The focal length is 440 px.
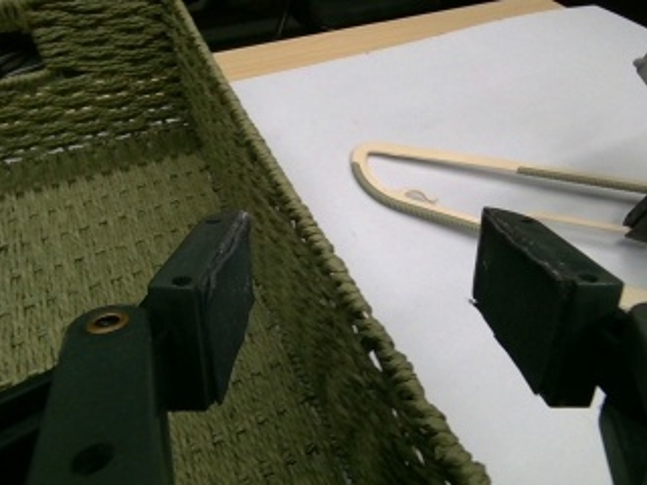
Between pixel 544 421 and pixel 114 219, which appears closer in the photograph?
pixel 544 421

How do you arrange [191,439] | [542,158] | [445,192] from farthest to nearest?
[542,158] > [445,192] > [191,439]

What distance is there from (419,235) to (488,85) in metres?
0.239

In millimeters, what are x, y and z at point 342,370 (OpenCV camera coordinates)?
(7, 48, 164)

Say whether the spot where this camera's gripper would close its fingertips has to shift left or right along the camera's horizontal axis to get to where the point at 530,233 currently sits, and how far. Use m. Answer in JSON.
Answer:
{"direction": "right", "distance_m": 0.036}

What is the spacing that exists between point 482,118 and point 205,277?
403 millimetres

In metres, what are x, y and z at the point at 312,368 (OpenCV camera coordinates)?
(-0.005, 0.061, 0.211)

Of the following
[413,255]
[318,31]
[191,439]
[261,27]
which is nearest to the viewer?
[191,439]

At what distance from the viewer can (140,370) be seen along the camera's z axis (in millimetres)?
62

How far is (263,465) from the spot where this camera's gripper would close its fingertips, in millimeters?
155

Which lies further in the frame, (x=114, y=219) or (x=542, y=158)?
(x=542, y=158)

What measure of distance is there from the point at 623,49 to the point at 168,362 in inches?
26.09

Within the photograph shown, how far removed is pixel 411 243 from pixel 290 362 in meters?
0.124

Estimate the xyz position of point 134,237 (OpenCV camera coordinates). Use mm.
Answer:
(-127, -3, 299)

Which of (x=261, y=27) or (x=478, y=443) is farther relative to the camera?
(x=261, y=27)

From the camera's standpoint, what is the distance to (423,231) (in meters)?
0.319

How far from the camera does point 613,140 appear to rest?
1.333ft

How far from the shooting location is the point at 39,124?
330 mm

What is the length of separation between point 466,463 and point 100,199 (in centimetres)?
30.4

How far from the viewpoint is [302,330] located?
0.676 feet

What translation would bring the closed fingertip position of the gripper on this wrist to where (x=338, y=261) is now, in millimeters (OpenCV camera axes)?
(-3, 11, 39)

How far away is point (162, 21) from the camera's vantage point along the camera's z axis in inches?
12.32

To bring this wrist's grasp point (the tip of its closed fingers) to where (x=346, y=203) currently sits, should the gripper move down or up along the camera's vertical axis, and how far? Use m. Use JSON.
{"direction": "up", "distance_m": 0.026}

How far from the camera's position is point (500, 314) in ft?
0.312

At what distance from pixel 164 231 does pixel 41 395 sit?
246 mm

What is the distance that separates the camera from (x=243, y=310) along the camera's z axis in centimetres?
9.8

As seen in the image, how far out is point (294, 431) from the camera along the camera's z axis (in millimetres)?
220
